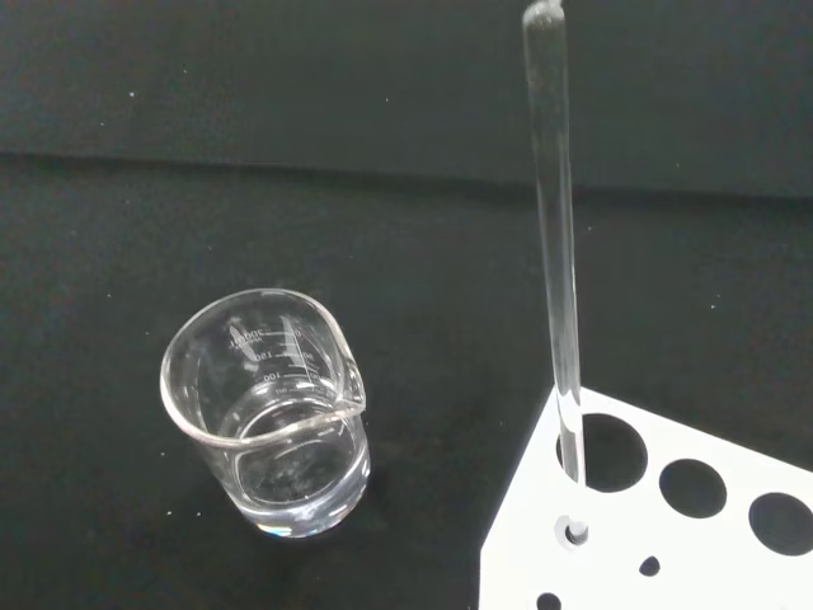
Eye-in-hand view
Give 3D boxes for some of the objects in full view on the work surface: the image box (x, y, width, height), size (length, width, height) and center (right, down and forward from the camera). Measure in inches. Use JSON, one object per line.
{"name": "glass beaker", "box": [160, 288, 210, 250], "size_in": [2.6, 2.6, 3.9], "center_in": [-2.1, 1.9, 12.6]}

